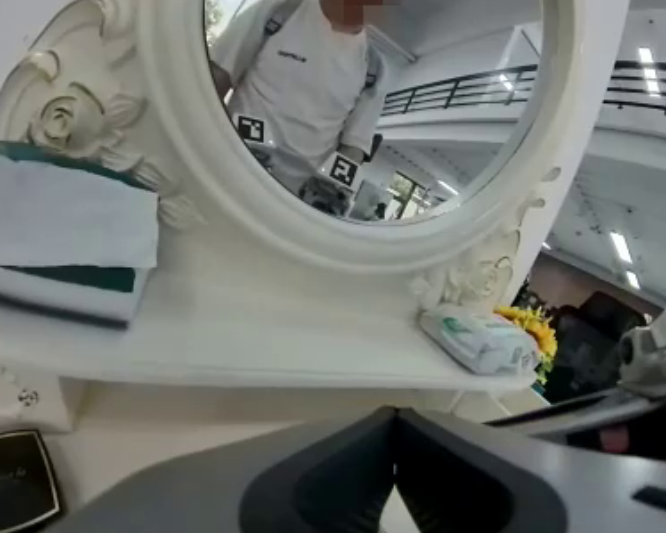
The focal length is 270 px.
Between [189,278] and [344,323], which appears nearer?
[189,278]

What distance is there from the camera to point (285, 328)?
0.233 m

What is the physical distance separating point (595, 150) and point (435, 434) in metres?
3.005

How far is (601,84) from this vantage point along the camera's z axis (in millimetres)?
350

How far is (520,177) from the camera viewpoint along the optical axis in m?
0.310

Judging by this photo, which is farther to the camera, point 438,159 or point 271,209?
point 438,159

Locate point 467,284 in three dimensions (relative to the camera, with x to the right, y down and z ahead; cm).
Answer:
(19.3, 2.5, 35.5)

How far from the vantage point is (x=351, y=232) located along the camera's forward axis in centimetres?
26.9

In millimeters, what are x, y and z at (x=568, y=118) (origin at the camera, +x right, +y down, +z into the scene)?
(357, -246, 294)

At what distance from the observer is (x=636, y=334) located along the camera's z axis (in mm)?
92

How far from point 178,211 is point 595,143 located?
3062mm

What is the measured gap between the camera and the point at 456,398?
0.299 m

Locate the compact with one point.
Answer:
(6, 480)

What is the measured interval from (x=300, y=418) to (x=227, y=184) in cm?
22.4

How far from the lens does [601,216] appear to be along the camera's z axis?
107.97 inches

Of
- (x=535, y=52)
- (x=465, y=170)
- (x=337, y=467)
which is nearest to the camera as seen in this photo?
(x=337, y=467)

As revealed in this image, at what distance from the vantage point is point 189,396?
0.227 m

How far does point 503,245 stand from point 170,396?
18.08 inches
